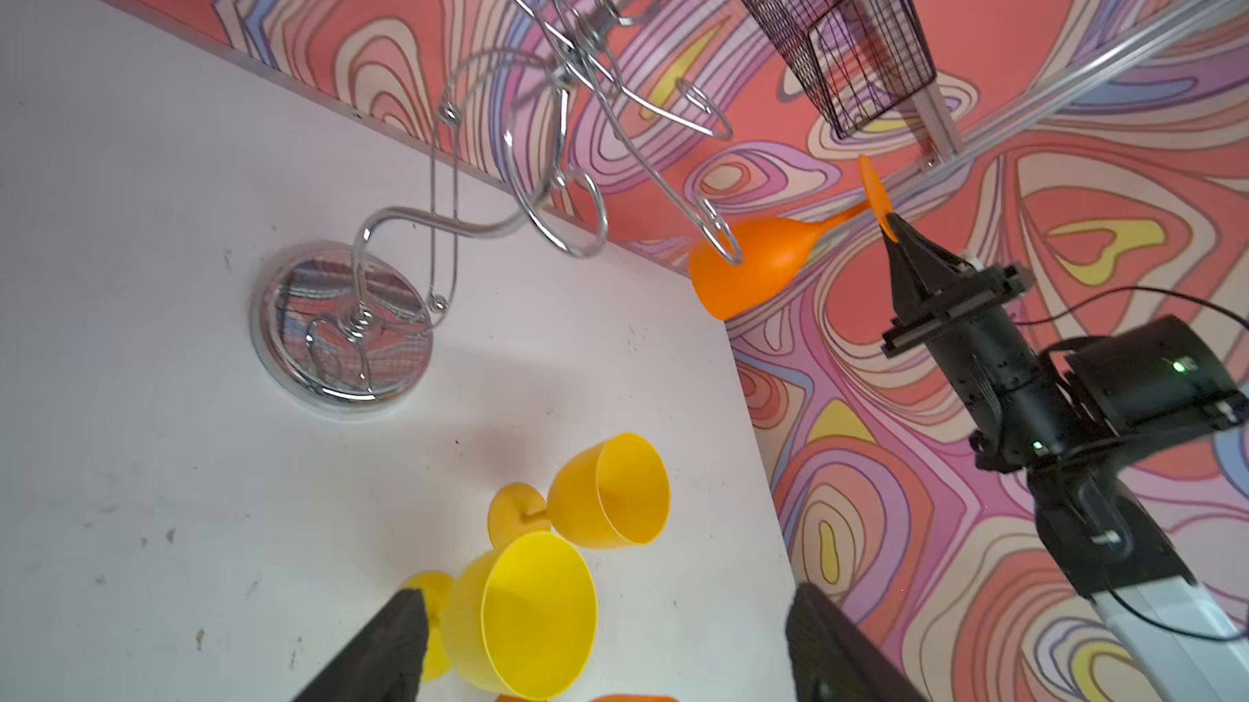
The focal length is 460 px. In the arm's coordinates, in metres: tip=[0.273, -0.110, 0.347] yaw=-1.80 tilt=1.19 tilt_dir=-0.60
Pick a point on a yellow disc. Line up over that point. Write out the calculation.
Yellow disc: at (520, 500)
Going straight down, the gripper lands at: (245, 662)
Gap right in the image ≈ 0.194 m
Gap up in the image ≈ 0.136 m
Image right, in the arm's axes = (cos(yaw), sin(yaw)) = (cos(-1.80), sin(-1.80)) = (-0.227, -0.974)
Image up, in the arm's axes = (-sin(yaw), cos(yaw)) = (0.974, -0.227)
Move = gap right × image right + gap up × image up = 0.194 × (-0.227, -0.974) + 0.136 × (0.974, -0.227) = (0.088, -0.220) m
Target = tip + move = (0.273, -0.110) + (0.088, -0.220) = (0.361, -0.330) m
Distance to move = √(0.088² + (-0.220)²) = 0.237 m
Already lined up (within 0.02 m)? 0.237 ≥ 0.02, so no
